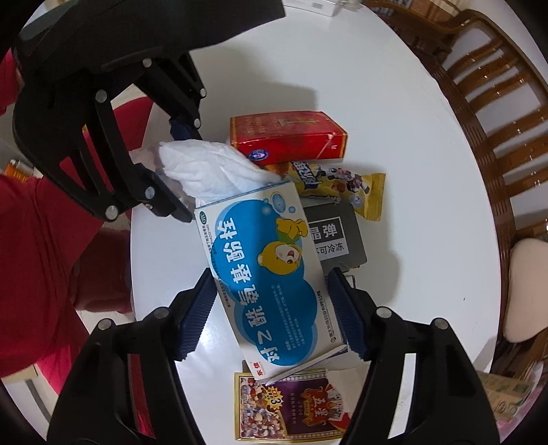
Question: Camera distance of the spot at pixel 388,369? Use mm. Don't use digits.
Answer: forty-five millimetres

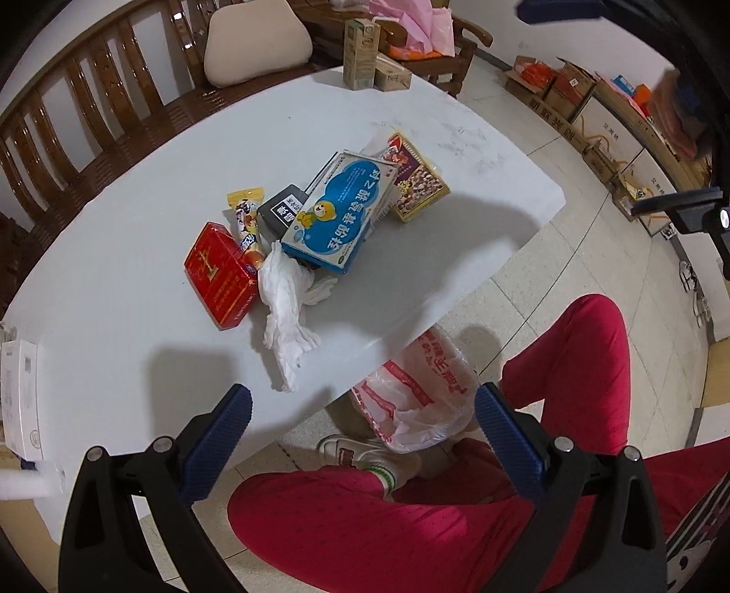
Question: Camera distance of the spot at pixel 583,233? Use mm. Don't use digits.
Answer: nine hundred seventy-six millimetres

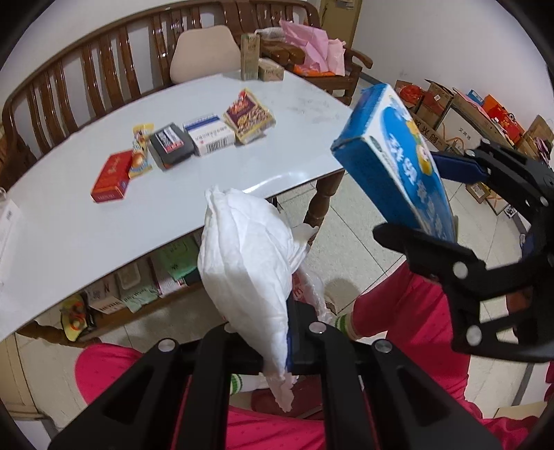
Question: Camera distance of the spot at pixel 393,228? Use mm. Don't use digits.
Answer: ninety millimetres

